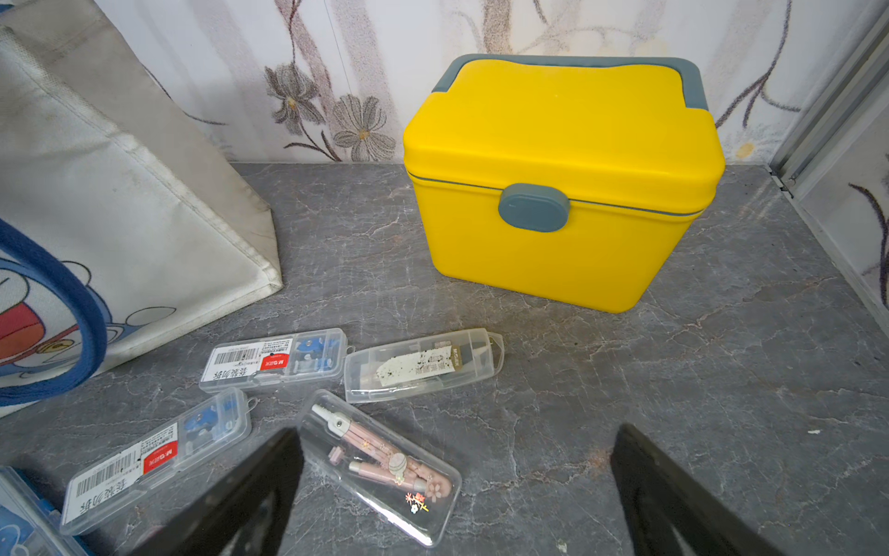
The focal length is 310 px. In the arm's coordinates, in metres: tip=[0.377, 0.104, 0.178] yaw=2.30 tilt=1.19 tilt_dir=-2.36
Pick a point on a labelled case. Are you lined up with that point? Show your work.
Labelled case: pixel (180, 445)
Going straight down, the gripper lands at: (478, 514)
Offset right in the image ≈ -0.234 m
Offset up in the image ≈ 0.039 m
Image right, in the arm's axes = (cos(yaw), sin(yaw)) = (cos(2.30), sin(2.30)) = (-0.666, 0.746)
Image up, in the arm's axes = (-sin(yaw), cos(yaw)) = (-0.746, -0.666)
Move = offset right × image right + offset up × image up = -0.234 × (-0.666, 0.746) + 0.039 × (-0.746, -0.666) = (0.127, -0.201) m
Target = tip + move = (0.377, 0.104) + (0.127, -0.201) = (0.504, -0.097) m
Length of the move = √(0.127² + (-0.201)²) = 0.238 m
Lined up (within 0.02 m)? 0.238 ≥ 0.02, so no
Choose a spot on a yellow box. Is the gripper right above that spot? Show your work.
Yellow box: pixel (569, 147)
Going straight down, the gripper lands at: (478, 514)
Offset right in the image ≈ 0.075 m
Offset up in the image ≈ 0.166 m
Image right, in the arm's axes = (cos(yaw), sin(yaw)) = (cos(2.30), sin(2.30)) = (-0.666, 0.746)
Image up, in the arm's axes = (-sin(yaw), cos(yaw)) = (-0.746, -0.666)
Move = offset right × image right + offset up × image up = 0.075 × (-0.666, 0.746) + 0.166 × (-0.746, -0.666) = (-0.174, -0.055) m
Target = tip + move = (0.377, 0.104) + (-0.174, -0.055) = (0.203, 0.049) m
Length of the move = √((-0.174)² + (-0.055)²) = 0.182 m
Lined up (within 0.02 m)? 0.182 ≥ 0.02, so no
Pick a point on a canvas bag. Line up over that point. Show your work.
Canvas bag: pixel (122, 192)
Going straight down, the gripper lands at: (478, 514)
Offset right in the image ≈ -0.244 m
Offset up in the image ≈ 0.162 m
Image right, in the arm's axes = (cos(yaw), sin(yaw)) = (cos(2.30), sin(2.30)) = (-0.666, 0.746)
Image up, in the arm's axes = (-sin(yaw), cos(yaw)) = (-0.746, -0.666)
Move = offset right × image right + offset up × image up = -0.244 × (-0.666, 0.746) + 0.162 × (-0.746, -0.666) = (0.042, -0.290) m
Target = tip + move = (0.377, 0.104) + (0.042, -0.290) = (0.419, -0.186) m
Length of the move = √(0.042² + (-0.290)²) = 0.293 m
Lined up before moving (within 0.02 m)? 0.293 ≥ 0.02, so no
